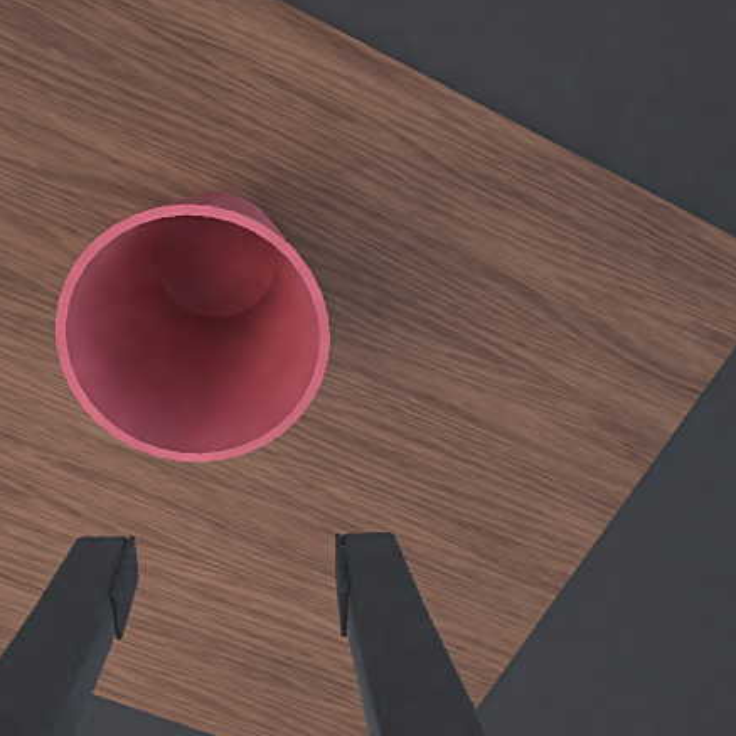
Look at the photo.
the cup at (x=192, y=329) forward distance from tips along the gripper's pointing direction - 18.3cm
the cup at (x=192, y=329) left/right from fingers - left by 3.0cm
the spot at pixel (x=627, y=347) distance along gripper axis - 20.6cm
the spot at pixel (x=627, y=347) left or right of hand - right
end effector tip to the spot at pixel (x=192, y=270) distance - 20.1cm
